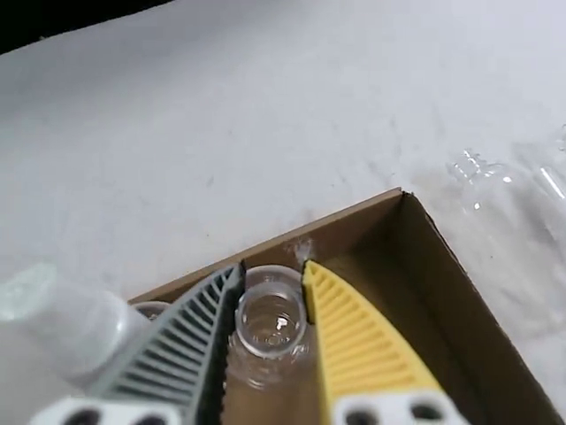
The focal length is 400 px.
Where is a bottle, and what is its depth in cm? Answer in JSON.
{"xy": [506, 230], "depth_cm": 25.0}
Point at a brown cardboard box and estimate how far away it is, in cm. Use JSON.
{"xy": [382, 243], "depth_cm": 24.2}
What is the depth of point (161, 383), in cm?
8.2
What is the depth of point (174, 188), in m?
0.28
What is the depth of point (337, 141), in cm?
29.1
